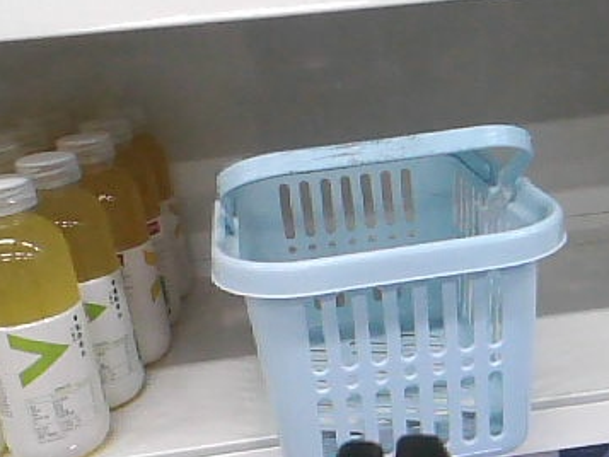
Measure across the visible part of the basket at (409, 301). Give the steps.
True span ≈ 15.9 cm
Edge pixels: (251, 324), (536, 283)
Span in the image = √((536 - 251)² + (324 - 283)²) = 288 px
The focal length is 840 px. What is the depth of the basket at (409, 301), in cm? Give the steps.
Distance from the camera = focal length × true span / span in the image = 840 × 15.9 / 288 = 46.4 cm
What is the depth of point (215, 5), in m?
0.448
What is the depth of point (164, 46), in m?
0.788
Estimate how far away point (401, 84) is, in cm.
83.0
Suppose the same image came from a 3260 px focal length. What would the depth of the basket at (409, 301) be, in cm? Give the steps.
Distance from the camera = focal length × true span / span in the image = 3260 × 15.9 / 288 = 180.0 cm
